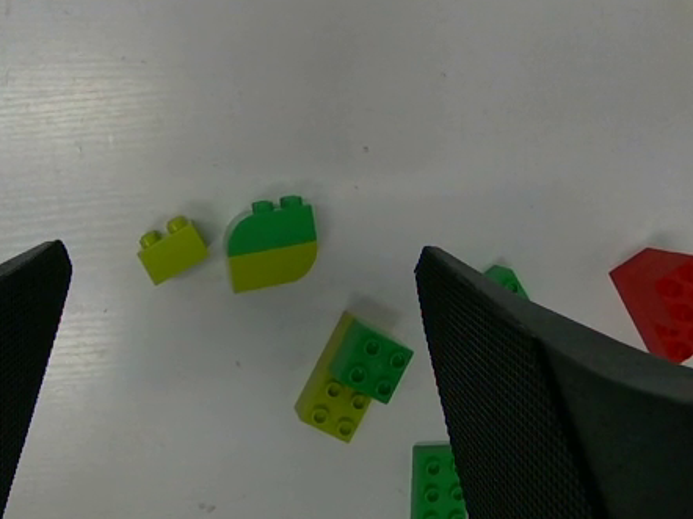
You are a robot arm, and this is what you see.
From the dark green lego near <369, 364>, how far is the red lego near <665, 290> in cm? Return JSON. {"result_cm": 17.7}
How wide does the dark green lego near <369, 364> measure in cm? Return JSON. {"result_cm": 3.5}
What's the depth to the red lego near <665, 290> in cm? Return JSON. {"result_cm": 34.3}
